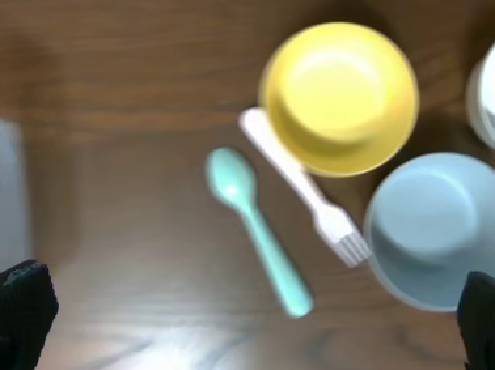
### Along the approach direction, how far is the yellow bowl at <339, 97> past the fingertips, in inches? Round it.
11

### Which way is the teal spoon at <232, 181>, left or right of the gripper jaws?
left

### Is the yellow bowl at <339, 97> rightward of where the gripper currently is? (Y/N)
Y.

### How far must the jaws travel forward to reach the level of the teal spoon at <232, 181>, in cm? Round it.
25

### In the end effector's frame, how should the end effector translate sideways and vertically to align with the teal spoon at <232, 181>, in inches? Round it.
1 left, 4 down

